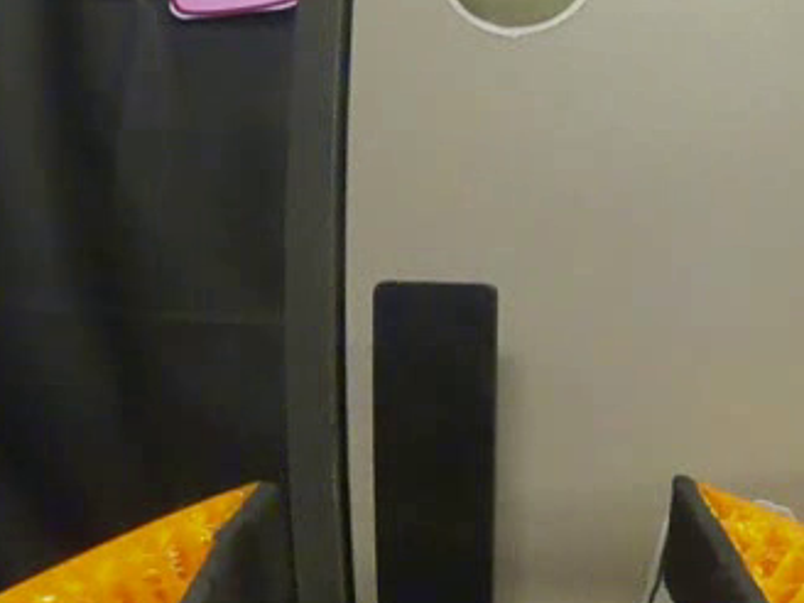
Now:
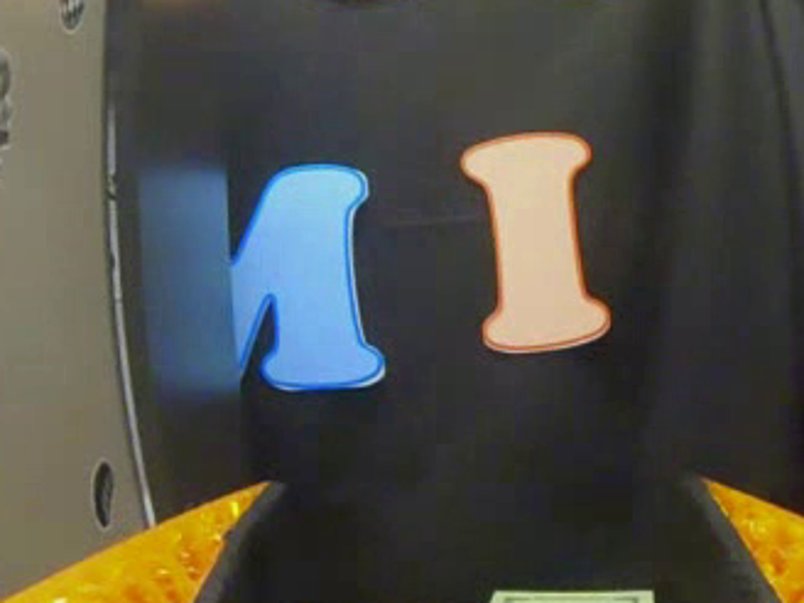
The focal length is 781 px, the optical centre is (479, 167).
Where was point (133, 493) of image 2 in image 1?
hidden
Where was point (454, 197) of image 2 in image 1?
out of view
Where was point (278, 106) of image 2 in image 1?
hidden
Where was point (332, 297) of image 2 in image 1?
out of view
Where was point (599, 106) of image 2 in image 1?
out of view
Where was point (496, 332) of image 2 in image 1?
out of view
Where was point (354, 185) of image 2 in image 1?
out of view
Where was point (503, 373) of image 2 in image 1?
out of view
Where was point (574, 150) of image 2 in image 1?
out of view
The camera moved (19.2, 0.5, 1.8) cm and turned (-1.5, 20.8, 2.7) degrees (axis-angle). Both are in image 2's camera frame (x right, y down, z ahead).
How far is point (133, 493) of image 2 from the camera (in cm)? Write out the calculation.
Same point in image 1: hidden, so can't triangulate
Depth ≈ 40.5 cm
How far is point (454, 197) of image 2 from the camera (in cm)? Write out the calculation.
Same point in image 1: out of view, so can't triangulate
Depth ≈ 92.9 cm
